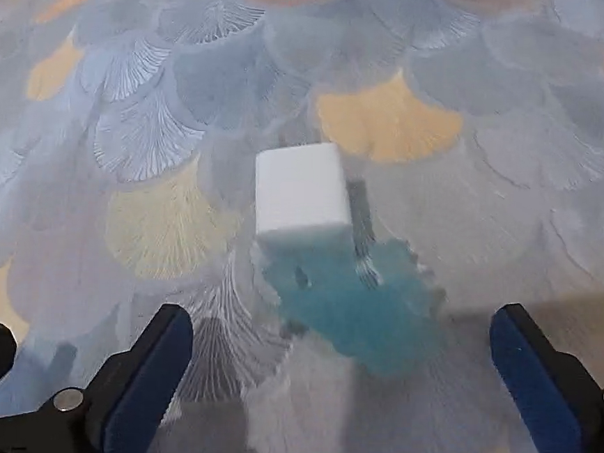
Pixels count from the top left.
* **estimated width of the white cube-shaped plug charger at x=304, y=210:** 26 mm
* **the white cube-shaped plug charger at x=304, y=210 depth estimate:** 115 mm
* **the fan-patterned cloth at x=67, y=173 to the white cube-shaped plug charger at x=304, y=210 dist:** 118 mm
